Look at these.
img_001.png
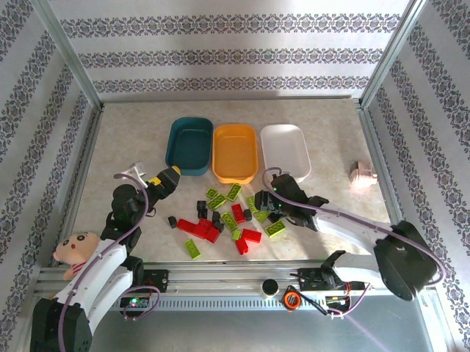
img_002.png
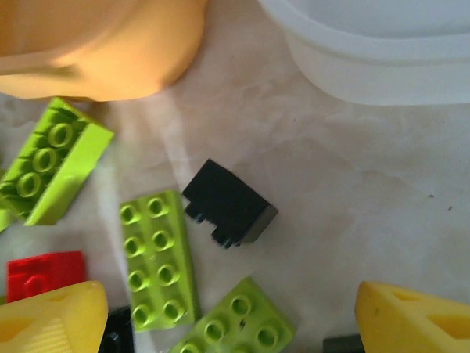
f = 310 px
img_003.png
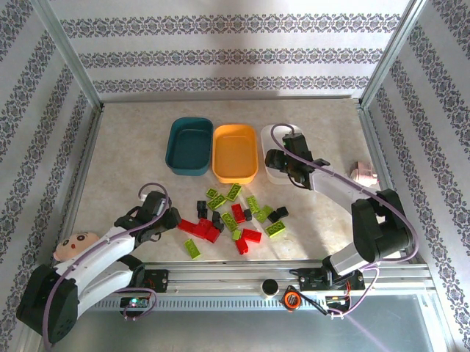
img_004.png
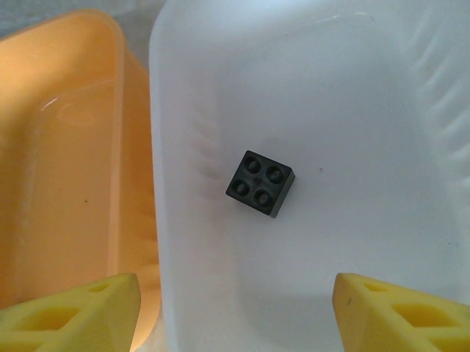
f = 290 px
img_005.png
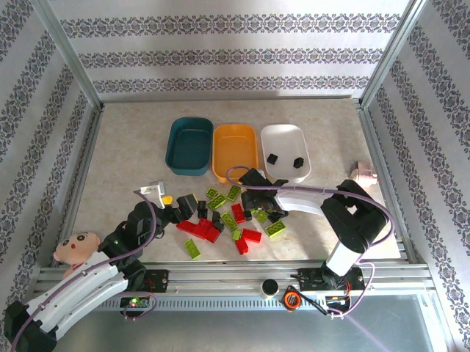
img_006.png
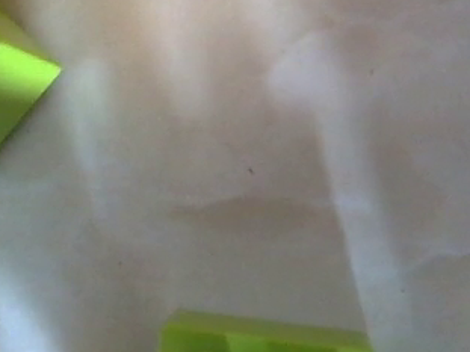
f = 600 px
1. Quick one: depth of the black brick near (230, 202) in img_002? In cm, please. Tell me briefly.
It's 12cm away.
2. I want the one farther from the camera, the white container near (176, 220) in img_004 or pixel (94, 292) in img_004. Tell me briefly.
The white container near (176, 220) in img_004, I'd say.
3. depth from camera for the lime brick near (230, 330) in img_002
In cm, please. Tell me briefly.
Looks like 13cm.
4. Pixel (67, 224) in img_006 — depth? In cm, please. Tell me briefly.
The depth is 10cm.
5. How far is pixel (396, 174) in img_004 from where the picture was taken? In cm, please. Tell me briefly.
The depth is 17cm.
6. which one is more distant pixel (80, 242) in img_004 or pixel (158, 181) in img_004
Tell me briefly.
My answer is pixel (80, 242) in img_004.
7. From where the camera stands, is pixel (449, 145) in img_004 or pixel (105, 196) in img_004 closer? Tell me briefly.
Pixel (449, 145) in img_004 is closer.
